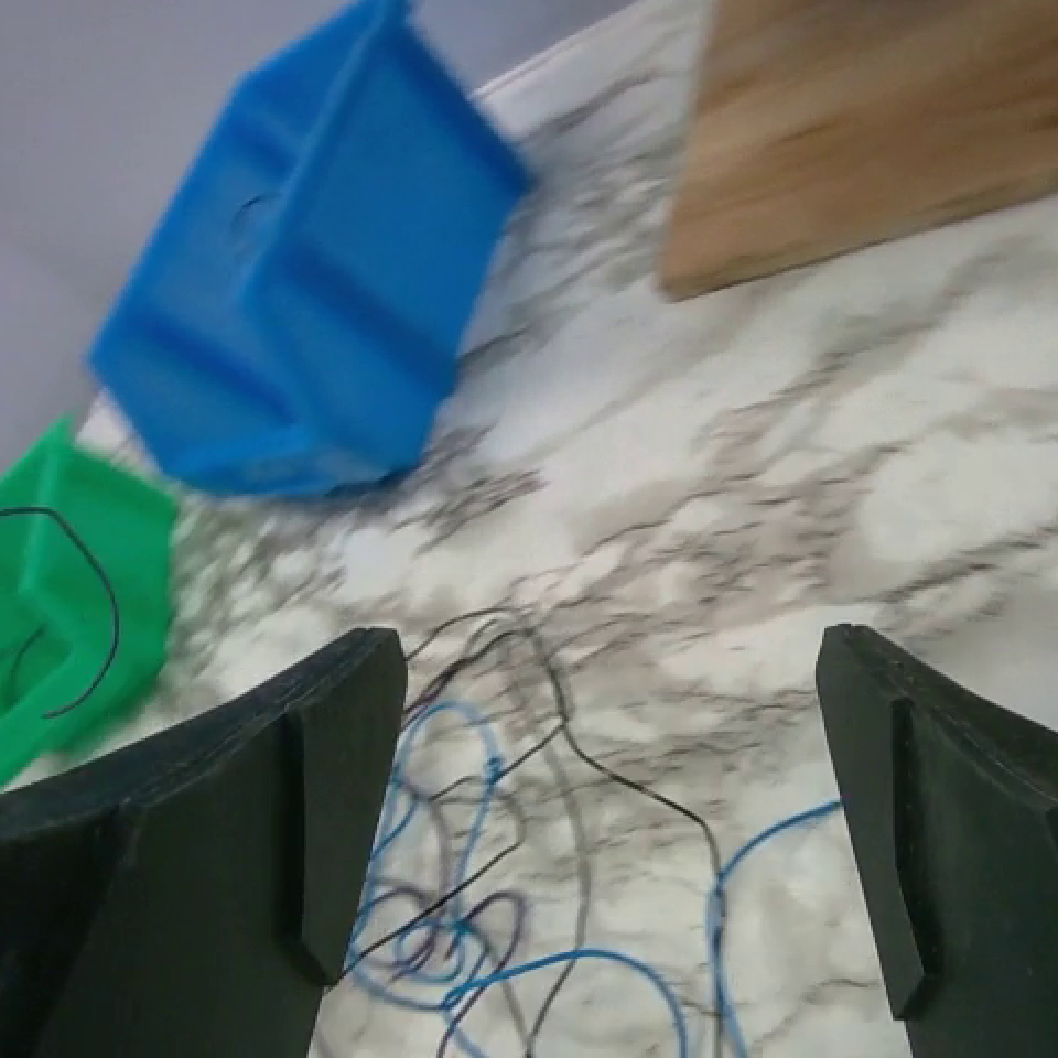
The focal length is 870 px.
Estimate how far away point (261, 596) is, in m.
0.454
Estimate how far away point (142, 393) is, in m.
0.441
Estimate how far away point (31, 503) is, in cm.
54.1
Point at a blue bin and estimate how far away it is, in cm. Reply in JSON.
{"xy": [278, 340], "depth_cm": 35.2}
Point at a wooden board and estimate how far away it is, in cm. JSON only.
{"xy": [856, 122], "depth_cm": 33.4}
